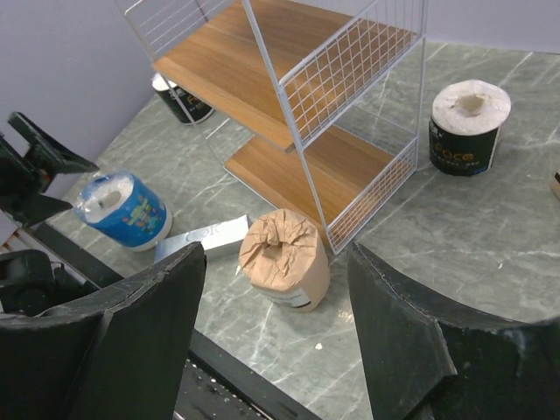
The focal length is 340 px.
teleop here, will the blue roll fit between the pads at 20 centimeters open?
Yes.

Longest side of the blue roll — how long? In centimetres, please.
15.9 centimeters.

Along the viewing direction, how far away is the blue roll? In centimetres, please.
55.4 centimeters.

